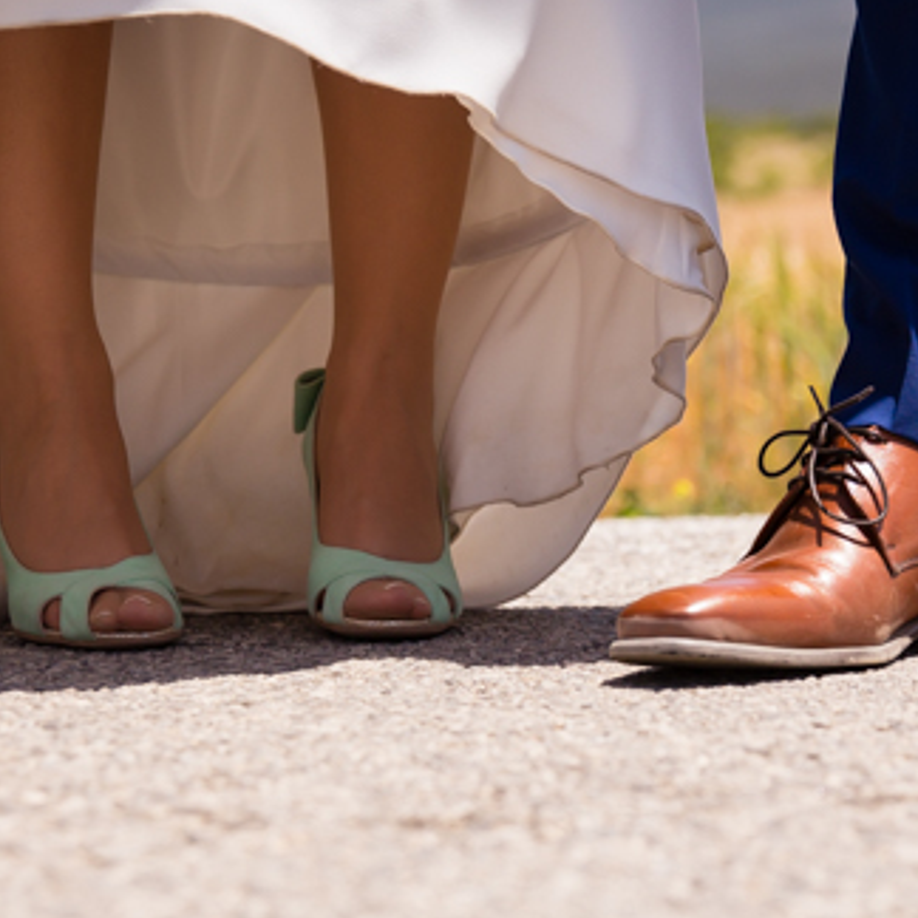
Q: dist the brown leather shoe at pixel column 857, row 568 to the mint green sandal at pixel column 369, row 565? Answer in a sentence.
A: The Euclidean distance from the brown leather shoe at pixel column 857, row 568 to the mint green sandal at pixel column 369, row 565 measures 30.8 cm.
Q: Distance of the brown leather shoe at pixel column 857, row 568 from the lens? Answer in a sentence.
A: The camera is separated from the brown leather shoe at pixel column 857, row 568 by 112.2 cm.
